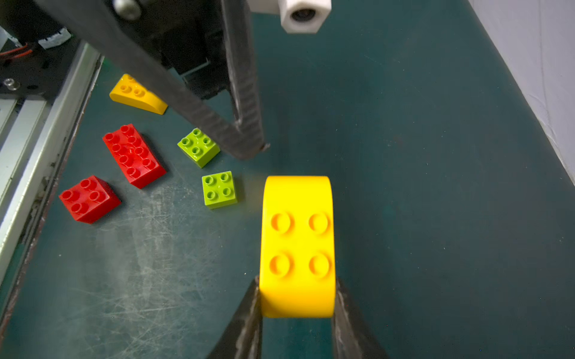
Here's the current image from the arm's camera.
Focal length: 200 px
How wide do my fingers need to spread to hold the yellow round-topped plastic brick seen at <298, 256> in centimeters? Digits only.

3.1

